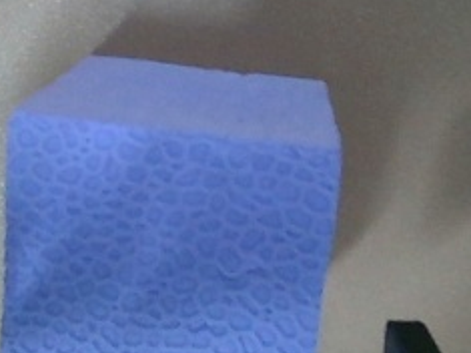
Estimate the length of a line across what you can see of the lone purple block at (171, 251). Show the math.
Actual span ≈ 5.7 cm
Edges: (7, 232), (326, 269)
Apparent span = √((326 - 7)² + (269 - 232)²) = 321 px
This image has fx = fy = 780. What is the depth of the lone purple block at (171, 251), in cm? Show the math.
Distance from the camera = focal length · actual span / apparent span = 780 · 5.7 / 321 = 13.9 cm
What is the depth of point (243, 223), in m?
0.136
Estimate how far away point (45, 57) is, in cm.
19.5
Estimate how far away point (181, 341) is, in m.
0.142
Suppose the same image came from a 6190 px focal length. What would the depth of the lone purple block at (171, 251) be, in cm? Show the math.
Distance from the camera = focal length · actual span / apparent span = 6190 · 5.7 / 321 = 109.9 cm
